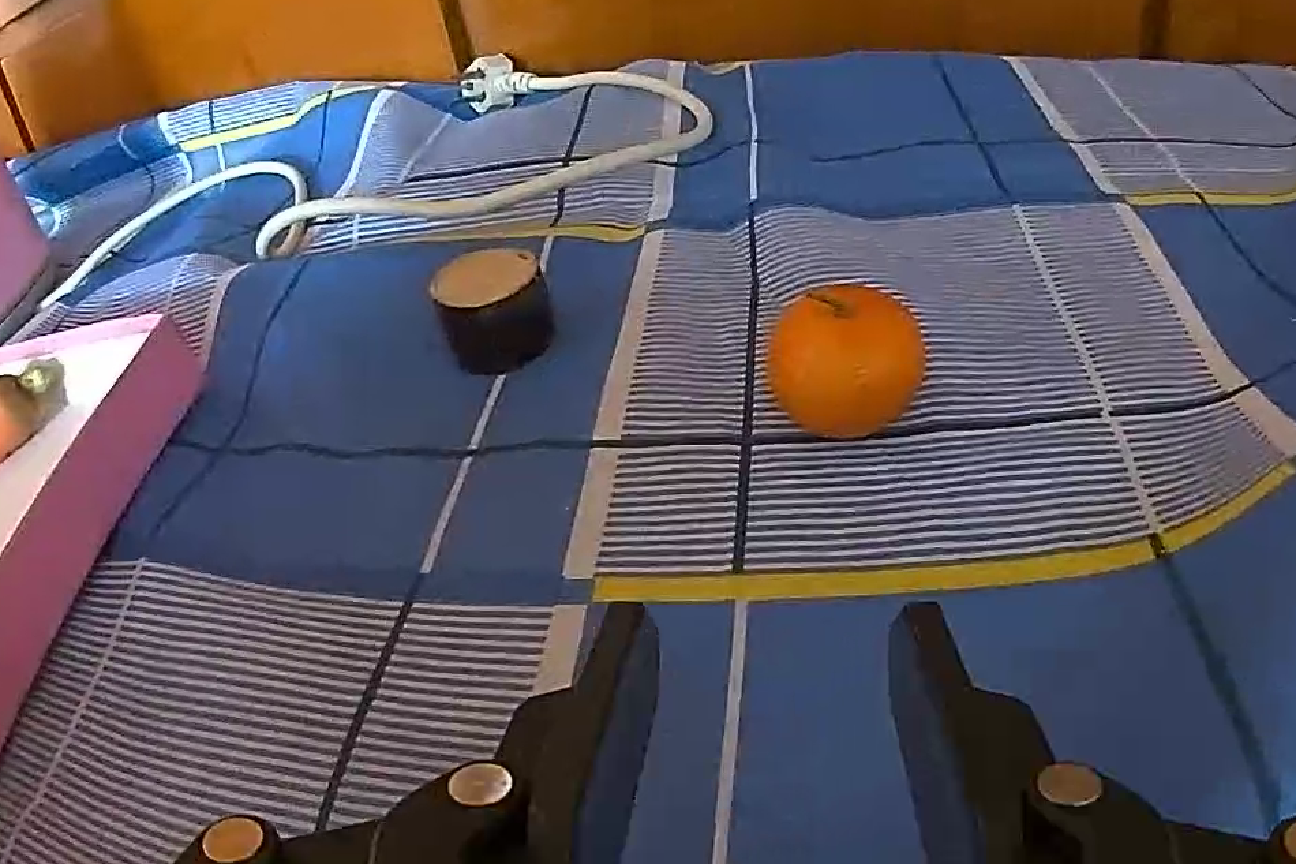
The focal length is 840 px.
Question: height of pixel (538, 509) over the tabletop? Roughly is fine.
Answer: 0 cm

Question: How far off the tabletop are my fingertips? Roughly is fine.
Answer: 4 cm

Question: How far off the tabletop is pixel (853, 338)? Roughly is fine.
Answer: 3 cm

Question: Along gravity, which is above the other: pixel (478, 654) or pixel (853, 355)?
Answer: pixel (853, 355)

